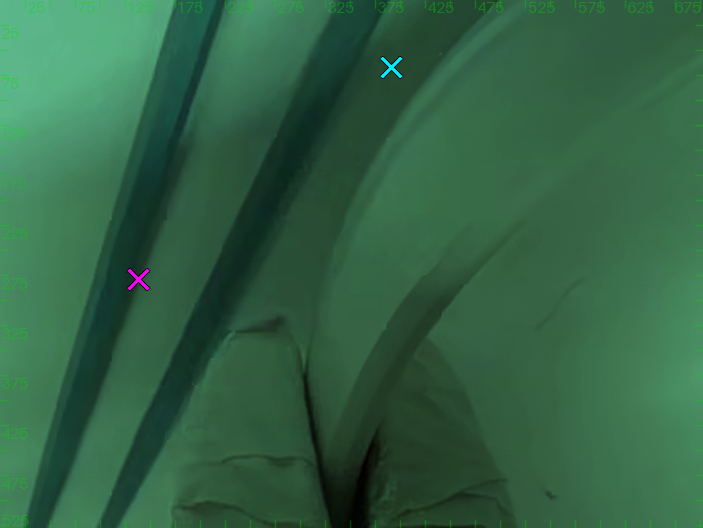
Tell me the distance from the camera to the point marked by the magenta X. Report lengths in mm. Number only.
196

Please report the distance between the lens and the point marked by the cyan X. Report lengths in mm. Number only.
186

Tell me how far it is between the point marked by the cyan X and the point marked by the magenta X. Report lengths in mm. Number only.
56

